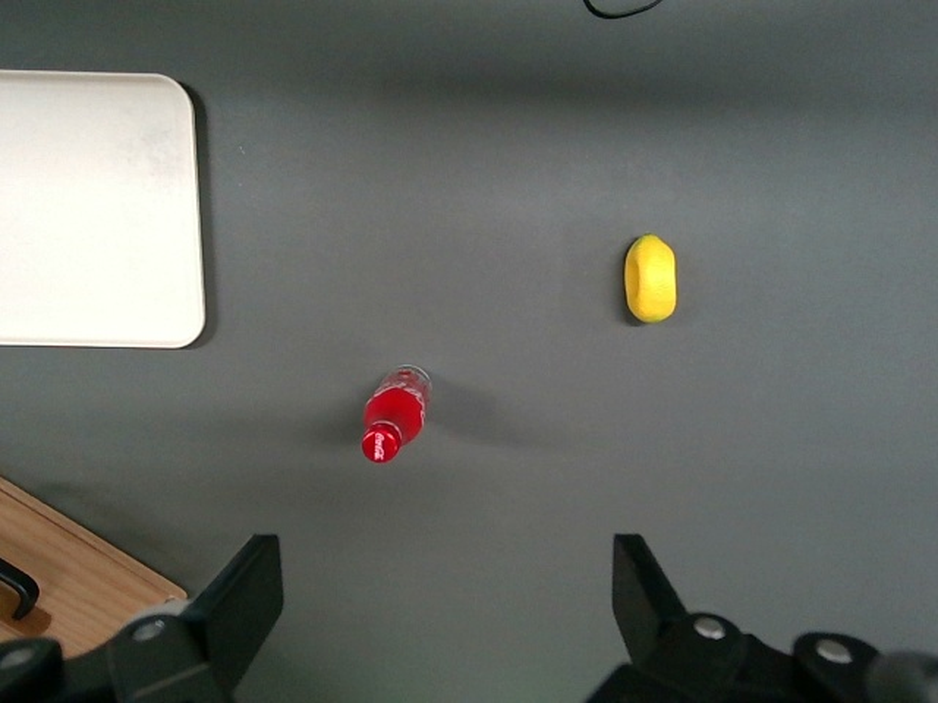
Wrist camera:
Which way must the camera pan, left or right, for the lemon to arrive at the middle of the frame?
right
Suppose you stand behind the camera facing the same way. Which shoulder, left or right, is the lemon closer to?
right
